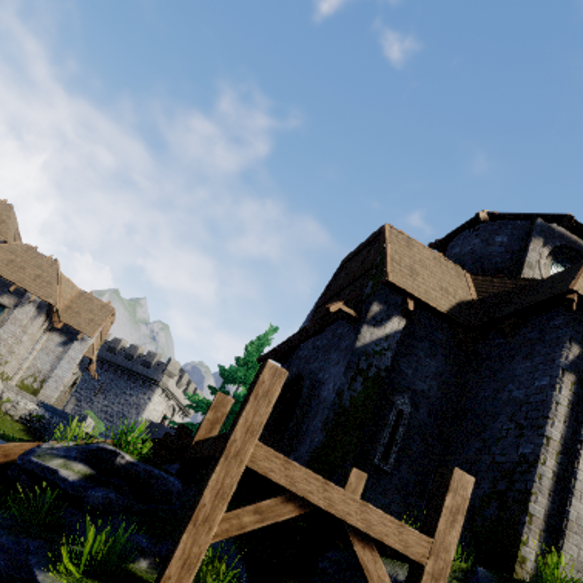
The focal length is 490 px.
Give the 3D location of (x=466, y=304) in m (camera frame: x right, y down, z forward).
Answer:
(4.75, 0.41, 14.51)

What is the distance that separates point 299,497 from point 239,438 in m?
1.09

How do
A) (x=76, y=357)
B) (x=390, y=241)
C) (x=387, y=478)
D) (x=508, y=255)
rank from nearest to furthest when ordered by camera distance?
(x=387, y=478)
(x=390, y=241)
(x=508, y=255)
(x=76, y=357)

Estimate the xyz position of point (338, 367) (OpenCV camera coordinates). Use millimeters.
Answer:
(1090, 1929, 12458)

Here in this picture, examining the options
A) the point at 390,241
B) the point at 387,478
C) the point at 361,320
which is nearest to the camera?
the point at 387,478

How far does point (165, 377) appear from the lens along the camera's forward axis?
52439 millimetres

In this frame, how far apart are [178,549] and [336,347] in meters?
8.66

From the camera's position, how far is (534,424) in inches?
404

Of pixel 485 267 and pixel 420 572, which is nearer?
pixel 420 572

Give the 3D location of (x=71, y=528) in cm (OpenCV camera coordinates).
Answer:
(-322, 347, 672)

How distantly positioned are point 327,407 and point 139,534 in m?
5.91

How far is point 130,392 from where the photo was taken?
52417 millimetres

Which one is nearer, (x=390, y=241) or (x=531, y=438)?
(x=531, y=438)

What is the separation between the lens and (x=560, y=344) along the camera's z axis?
1094 cm

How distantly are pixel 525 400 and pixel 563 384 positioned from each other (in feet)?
2.60

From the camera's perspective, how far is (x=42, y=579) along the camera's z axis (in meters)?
5.21

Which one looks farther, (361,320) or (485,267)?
(485,267)

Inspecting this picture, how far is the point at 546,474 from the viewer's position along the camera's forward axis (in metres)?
9.60

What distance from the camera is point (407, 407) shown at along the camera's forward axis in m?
12.4

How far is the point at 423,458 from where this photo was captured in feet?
39.9

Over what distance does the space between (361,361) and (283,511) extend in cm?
642

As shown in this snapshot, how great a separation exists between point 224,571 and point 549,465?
6.57 m

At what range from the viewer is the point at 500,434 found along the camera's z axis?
430 inches
